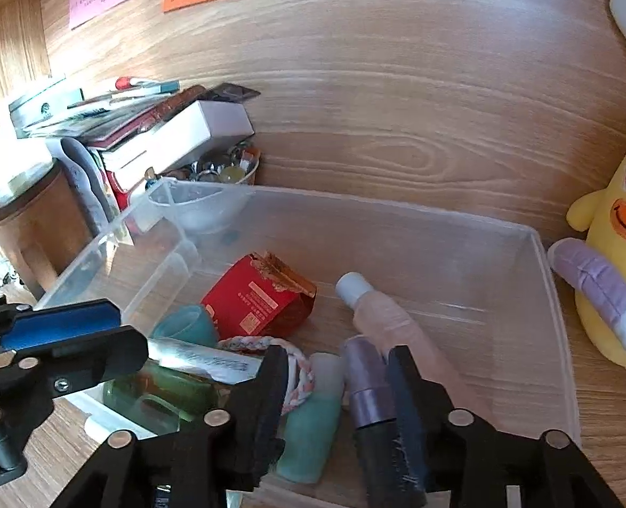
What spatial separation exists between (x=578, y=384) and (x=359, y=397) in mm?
153

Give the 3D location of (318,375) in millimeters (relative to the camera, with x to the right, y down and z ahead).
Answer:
(2, 61, 159)

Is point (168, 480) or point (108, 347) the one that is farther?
point (108, 347)

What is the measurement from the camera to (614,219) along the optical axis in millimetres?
141

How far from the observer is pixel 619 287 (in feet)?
0.380

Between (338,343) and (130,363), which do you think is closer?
(130,363)

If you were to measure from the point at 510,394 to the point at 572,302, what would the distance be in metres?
0.126

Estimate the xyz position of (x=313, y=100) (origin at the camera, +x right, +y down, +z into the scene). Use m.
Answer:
(-0.001, -0.133, 0.264)

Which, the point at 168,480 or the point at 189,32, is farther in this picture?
the point at 189,32

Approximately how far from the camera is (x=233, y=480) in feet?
0.200

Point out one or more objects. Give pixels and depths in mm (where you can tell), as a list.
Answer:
- red carton (258, 303): 192 mm
- woodgrain worktop (448, 134): 242 mm
- clear plastic bin (548, 305)

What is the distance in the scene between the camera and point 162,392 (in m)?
0.144

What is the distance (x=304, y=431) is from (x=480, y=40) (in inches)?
10.96

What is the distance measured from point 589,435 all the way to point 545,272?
11.3cm

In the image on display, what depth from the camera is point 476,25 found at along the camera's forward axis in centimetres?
17.7

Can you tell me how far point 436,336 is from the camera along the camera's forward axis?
0.645 ft

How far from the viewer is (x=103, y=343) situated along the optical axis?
0.094 metres

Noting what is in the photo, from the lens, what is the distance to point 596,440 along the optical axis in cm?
11.9
